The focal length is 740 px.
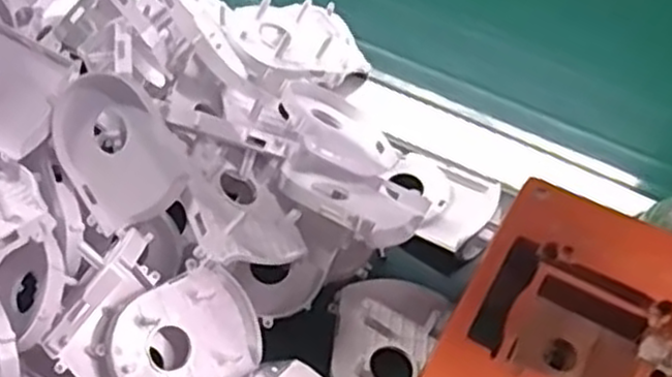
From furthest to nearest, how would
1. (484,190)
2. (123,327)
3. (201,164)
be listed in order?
(484,190) → (201,164) → (123,327)

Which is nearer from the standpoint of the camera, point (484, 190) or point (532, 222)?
point (532, 222)

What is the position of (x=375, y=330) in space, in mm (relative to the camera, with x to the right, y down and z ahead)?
(21, 81, 430)

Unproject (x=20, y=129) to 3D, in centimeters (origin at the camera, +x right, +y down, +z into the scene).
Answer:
(-17.3, -3.4, 38.7)

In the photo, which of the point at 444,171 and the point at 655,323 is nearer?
the point at 655,323

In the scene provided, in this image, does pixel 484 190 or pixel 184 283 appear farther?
pixel 484 190

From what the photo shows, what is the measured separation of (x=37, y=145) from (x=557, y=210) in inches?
11.01

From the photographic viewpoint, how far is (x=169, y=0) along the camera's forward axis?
44.3 cm

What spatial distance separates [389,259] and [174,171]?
0.493 ft

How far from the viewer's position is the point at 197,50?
1.439ft

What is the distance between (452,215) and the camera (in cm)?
48.7

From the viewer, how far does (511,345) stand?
15.28 inches

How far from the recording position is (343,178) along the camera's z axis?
0.464 m

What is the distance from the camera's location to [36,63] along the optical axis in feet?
1.299

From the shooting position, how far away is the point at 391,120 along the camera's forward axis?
54.9 centimetres

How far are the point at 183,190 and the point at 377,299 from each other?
5.21 inches

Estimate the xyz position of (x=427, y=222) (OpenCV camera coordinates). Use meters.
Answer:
(0.053, 0.022, 0.483)

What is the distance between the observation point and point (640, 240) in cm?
41.7

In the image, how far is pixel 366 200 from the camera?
446mm

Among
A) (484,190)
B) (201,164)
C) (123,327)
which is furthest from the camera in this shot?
(484,190)

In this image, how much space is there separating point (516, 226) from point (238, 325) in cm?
15.3

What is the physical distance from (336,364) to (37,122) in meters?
0.215

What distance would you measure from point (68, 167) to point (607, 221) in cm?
28.7
